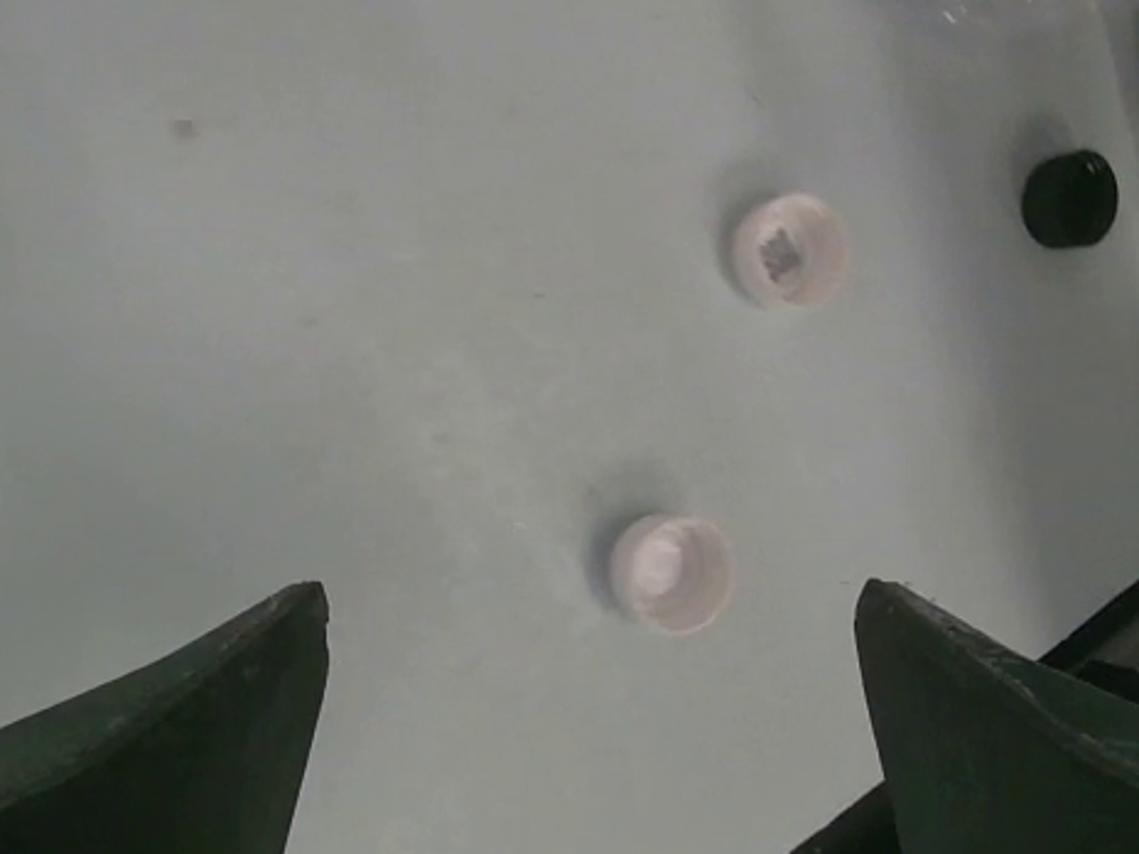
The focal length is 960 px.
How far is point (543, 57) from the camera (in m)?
0.231
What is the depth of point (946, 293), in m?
0.294
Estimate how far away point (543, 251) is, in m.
0.237
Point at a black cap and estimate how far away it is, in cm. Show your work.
Location: (1071, 190)
Edges: (1022, 200), (1118, 200)
Apparent span = 1118 - 1022 = 96 px
Real span: about 3.1 cm
Distance from the camera = focal length * real span / apparent span = 960 * 3.1 / 96 = 31.0 cm
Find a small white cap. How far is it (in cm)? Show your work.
Location: (673, 575)
Edges: (672, 519), (672, 634)
Apparent span = 634 - 519 = 115 px
Real span: about 3.1 cm
Distance from the camera = focal length * real span / apparent span = 960 * 3.1 / 115 = 25.9 cm
